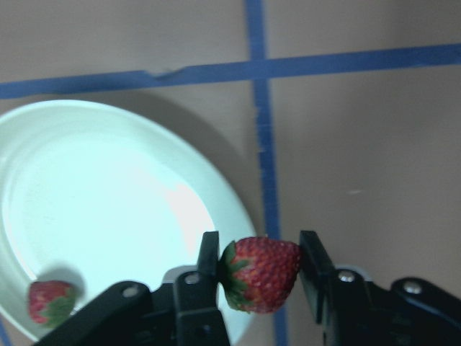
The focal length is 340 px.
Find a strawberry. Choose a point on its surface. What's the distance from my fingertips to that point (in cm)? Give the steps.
Where the fingertips would meet: pixel (260, 253), depth ≈ 15.9 cm
Strawberry: pixel (258, 267), depth ≈ 12.7 cm
Forward = object depth - fingertip depth = 12.7 - 15.9 = -3.2 cm
Right of the fingertips ≈ -0.3 cm
Down from the fingertips ≈ -0.3 cm
Straight-line distance = sqrt(forward^2 + right^2 + down^2) = sqrt((-3.2)^2 + (-0.3)^2 + (-0.3)^2) = 3.2 cm
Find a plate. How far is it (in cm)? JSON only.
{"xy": [109, 200], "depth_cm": 21.1}
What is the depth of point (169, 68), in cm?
18.3
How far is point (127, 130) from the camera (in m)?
0.18
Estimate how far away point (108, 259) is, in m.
0.23
